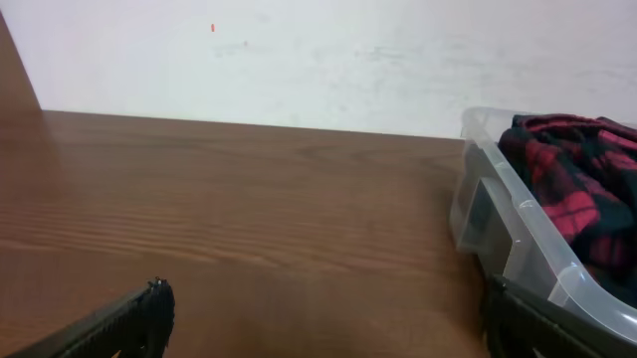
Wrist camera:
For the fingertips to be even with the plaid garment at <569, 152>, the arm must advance 17 cm.
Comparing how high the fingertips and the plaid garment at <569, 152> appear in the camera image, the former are lower.
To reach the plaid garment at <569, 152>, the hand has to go right.
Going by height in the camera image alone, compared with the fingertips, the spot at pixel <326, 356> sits lower.
